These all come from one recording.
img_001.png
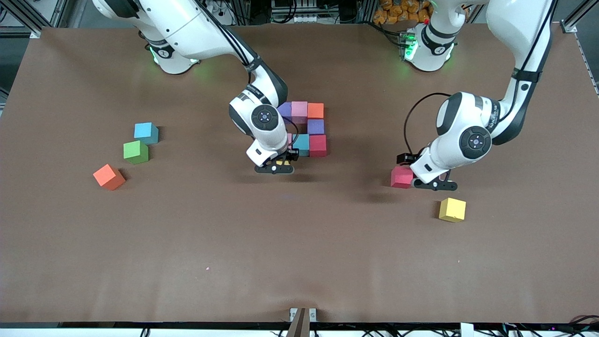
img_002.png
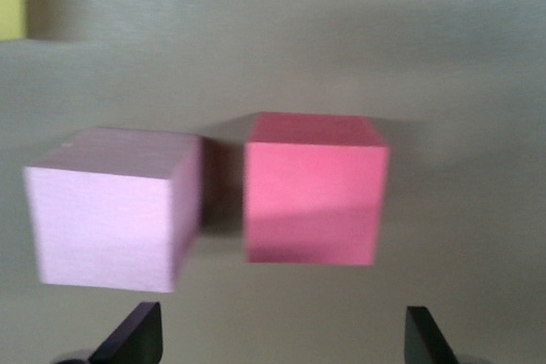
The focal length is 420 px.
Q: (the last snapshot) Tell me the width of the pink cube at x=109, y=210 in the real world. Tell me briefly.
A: That'd be about 3.3in.
